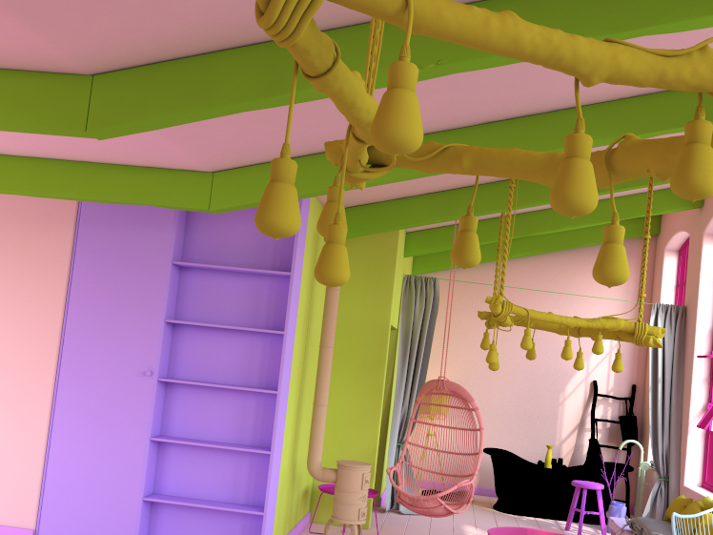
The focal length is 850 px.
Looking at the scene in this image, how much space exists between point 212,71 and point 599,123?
2.94m

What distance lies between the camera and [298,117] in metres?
5.13

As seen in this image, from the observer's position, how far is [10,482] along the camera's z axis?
6.76m

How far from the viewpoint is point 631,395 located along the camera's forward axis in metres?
11.5

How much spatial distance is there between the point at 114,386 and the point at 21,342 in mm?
875

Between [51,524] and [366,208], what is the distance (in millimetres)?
3817

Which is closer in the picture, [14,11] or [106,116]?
[14,11]

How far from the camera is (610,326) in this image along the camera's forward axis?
7.13m

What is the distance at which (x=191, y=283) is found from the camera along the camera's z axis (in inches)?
276

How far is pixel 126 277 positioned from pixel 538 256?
6.73 meters

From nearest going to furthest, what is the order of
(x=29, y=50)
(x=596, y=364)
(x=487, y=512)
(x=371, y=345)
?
(x=29, y=50)
(x=371, y=345)
(x=487, y=512)
(x=596, y=364)

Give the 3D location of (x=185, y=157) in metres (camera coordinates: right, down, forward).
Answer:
(-1.13, -0.72, 5.64)

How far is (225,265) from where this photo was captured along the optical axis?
7011 millimetres

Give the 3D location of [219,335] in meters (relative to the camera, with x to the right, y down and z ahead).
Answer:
(-1.12, 0.56, 6.95)

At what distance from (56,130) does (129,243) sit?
2.87 metres

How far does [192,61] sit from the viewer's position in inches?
157

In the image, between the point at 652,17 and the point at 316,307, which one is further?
the point at 316,307

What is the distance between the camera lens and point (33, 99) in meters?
4.05

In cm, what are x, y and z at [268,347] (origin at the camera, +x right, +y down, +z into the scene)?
(-72, 65, 689)

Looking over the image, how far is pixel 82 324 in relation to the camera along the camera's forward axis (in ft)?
22.4

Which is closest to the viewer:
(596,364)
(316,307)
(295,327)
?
(295,327)

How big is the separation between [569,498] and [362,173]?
8436mm

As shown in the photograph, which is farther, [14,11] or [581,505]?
[581,505]
